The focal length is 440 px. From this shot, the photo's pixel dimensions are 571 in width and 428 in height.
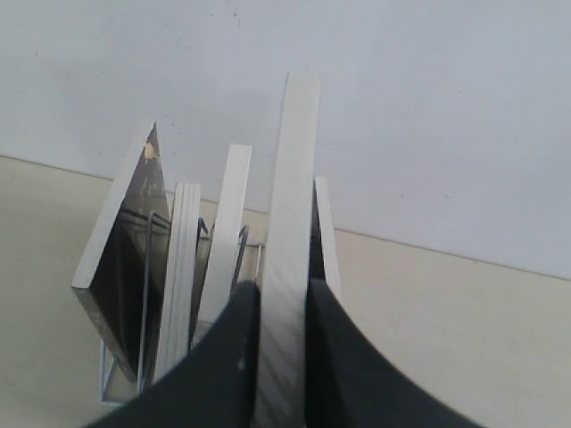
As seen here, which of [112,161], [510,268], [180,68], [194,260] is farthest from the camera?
[510,268]

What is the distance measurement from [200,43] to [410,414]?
372 mm

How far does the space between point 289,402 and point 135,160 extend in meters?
0.265

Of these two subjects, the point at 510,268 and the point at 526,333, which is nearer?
the point at 526,333

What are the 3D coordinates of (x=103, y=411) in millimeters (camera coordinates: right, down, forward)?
(-165, 198, 407)

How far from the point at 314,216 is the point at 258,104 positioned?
0.154 m

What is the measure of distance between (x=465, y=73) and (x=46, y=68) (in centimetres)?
38.9

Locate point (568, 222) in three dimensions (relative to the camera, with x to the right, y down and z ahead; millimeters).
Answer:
(322, 30, 502)

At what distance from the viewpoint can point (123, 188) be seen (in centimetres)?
31.0

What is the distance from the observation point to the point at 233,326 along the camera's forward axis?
3.54 inches

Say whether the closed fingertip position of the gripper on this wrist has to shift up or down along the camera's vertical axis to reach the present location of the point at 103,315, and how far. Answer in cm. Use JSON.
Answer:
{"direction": "down", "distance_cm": 4.8}

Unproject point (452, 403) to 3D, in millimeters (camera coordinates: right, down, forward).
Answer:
(178, 219, 467)

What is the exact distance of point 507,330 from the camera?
0.529 meters

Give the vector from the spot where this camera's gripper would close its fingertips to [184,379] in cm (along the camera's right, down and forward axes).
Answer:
(-1.5, -0.2, -4.9)

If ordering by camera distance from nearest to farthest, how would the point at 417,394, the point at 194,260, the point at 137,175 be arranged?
the point at 417,394 < the point at 194,260 < the point at 137,175

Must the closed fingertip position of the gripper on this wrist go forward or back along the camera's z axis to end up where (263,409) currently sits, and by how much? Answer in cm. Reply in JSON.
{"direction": "back", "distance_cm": 2.5}

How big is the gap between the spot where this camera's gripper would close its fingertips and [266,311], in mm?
15

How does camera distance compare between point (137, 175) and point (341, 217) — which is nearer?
point (137, 175)

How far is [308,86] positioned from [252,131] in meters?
0.320

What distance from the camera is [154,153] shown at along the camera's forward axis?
0.363 m

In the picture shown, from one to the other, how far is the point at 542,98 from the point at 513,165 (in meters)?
0.085

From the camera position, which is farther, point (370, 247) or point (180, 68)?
point (370, 247)

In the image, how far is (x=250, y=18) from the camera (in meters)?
0.359

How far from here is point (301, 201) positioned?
0.122 meters

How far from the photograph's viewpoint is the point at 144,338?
1.266 feet

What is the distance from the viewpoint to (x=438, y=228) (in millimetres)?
542

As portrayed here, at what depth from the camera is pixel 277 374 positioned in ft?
0.324
